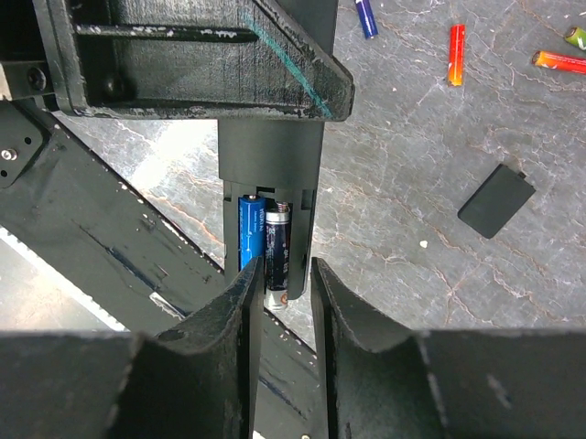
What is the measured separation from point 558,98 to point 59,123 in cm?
41.7

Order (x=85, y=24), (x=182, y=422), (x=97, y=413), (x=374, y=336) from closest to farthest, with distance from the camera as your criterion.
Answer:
(x=97, y=413), (x=182, y=422), (x=374, y=336), (x=85, y=24)

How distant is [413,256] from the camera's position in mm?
325

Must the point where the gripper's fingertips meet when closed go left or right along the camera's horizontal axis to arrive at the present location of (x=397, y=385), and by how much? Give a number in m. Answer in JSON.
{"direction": "right", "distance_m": 0.016}

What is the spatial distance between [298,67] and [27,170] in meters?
0.32

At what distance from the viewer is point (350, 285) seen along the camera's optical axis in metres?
0.34

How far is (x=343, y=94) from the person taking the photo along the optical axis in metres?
0.11

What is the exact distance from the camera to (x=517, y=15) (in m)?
0.27

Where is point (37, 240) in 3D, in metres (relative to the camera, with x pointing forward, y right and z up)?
(0.338, -0.242, -0.019)

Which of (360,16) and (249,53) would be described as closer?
(249,53)

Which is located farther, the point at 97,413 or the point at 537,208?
the point at 537,208

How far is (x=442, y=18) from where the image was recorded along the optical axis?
0.892 feet

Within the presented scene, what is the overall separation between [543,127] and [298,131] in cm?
26.6

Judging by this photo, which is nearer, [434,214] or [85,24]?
[85,24]

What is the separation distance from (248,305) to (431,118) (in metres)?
0.26

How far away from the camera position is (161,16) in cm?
10.3

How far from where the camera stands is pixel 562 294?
12.90 inches

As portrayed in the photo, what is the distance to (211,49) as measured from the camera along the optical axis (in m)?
0.11

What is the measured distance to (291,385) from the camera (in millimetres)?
368

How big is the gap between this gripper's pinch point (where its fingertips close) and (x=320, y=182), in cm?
17.2

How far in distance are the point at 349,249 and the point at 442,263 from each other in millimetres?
86

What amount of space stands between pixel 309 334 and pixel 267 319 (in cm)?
4.3

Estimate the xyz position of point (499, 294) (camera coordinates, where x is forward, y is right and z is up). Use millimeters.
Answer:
(331, 194, -69)

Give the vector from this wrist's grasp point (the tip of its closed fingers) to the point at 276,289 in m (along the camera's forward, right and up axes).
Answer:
(0.007, -0.004, -0.012)

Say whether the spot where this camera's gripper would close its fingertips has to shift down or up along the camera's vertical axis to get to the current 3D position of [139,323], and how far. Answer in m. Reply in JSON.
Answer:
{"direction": "down", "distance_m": 0.085}

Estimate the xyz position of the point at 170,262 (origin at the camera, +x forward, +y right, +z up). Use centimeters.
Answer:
(33.9, -11.4, -4.1)

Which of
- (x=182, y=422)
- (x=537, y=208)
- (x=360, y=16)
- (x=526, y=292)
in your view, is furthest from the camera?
(x=526, y=292)
